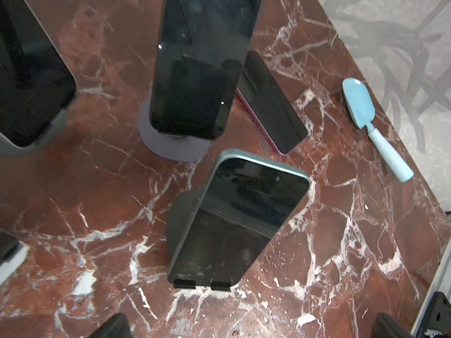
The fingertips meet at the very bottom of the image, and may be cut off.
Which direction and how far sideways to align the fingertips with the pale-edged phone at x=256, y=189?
0.4 cm right
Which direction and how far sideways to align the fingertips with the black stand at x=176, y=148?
8.5 cm left
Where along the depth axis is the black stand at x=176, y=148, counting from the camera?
around 28.9 cm
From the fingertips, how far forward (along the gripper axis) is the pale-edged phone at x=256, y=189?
around 9.1 cm
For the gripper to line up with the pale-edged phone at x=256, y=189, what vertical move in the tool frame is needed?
0.7 cm up
